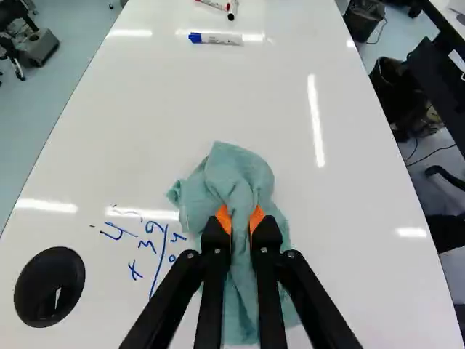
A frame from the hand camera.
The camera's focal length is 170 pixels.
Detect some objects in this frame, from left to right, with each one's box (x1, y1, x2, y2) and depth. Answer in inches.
- blue marker: [188, 32, 243, 46]; 15.2 in
- black trash bin: [343, 0, 385, 43]; 50.7 in

